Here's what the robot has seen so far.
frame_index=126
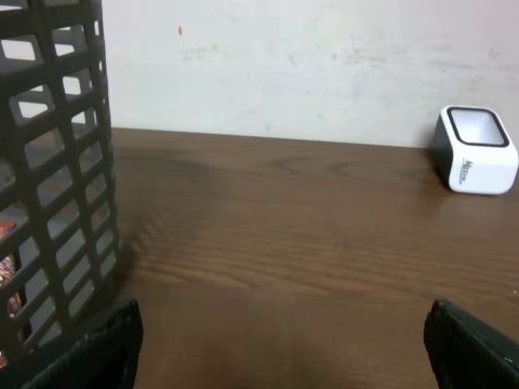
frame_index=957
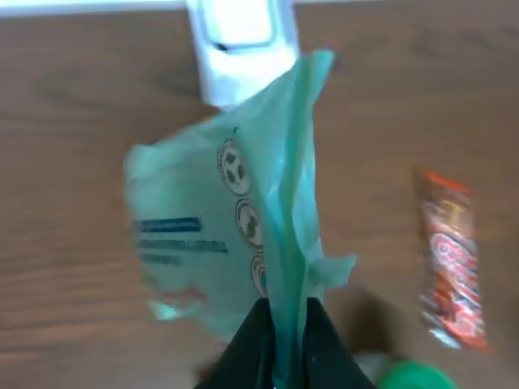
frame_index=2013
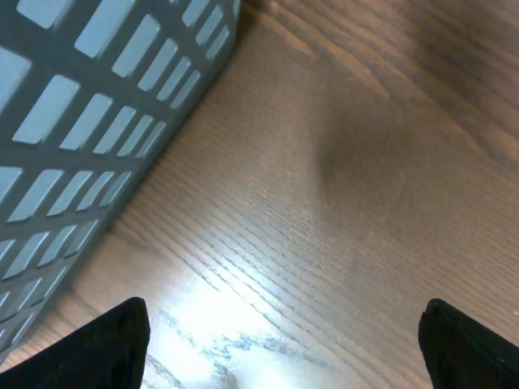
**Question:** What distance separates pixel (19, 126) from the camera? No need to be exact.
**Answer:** 5 in

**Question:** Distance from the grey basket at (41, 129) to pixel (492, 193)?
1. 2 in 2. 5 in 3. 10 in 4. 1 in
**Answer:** 3.

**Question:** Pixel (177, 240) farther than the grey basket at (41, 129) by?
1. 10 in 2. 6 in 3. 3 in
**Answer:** 2.

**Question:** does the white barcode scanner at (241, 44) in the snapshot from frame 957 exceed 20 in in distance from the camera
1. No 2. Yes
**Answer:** 1.

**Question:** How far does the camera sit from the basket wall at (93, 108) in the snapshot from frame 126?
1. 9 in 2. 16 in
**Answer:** 1.

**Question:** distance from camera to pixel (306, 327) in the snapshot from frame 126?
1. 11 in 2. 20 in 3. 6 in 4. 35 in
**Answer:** 1.

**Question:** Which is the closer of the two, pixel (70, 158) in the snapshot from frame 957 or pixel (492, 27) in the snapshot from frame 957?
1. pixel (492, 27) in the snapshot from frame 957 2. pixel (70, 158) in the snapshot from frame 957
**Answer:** 2.

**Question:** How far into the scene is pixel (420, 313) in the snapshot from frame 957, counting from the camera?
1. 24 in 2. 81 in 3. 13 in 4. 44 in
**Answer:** 3.

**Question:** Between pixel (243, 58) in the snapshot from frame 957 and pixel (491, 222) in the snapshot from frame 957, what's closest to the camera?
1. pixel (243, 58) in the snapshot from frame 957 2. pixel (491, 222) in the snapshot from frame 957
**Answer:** 1.

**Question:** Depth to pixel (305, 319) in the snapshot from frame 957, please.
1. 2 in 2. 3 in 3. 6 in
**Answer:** 2.

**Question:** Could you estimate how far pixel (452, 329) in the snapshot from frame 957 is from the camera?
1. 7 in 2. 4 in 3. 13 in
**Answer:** 3.

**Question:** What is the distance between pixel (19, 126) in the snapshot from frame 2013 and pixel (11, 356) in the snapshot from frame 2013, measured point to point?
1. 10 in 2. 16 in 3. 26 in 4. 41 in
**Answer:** 1.

